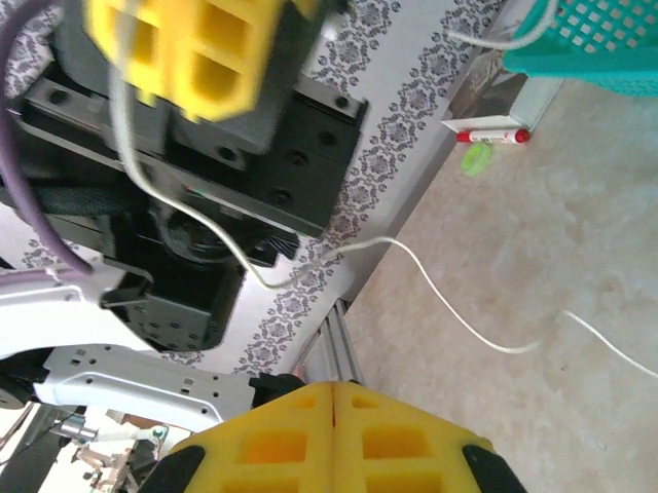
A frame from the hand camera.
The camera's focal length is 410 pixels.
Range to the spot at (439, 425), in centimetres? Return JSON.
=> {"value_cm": 7.0}
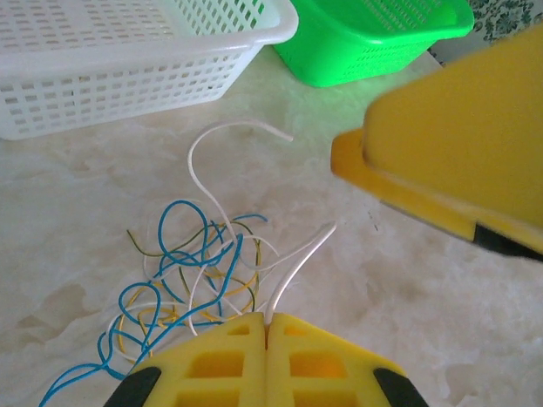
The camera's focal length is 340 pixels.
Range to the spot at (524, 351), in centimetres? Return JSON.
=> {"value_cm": 31.9}
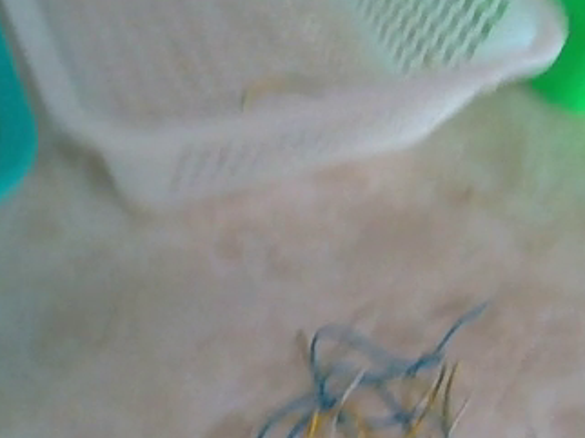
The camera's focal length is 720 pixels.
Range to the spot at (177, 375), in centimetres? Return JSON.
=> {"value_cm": 33.6}
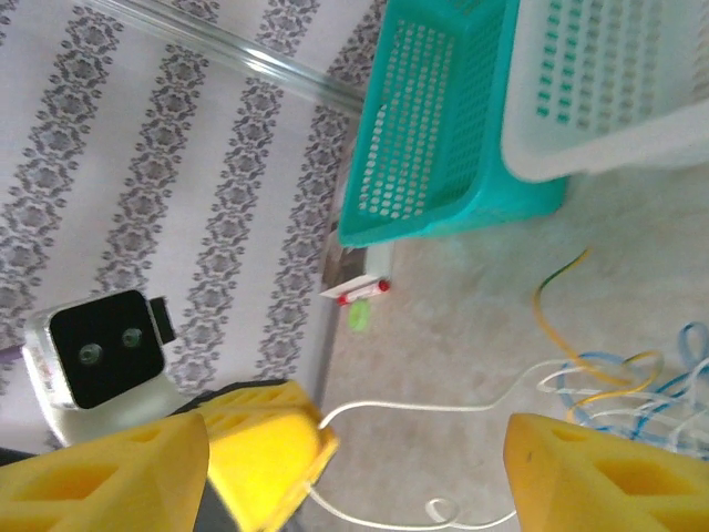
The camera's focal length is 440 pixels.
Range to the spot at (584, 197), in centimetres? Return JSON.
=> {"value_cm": 32.9}
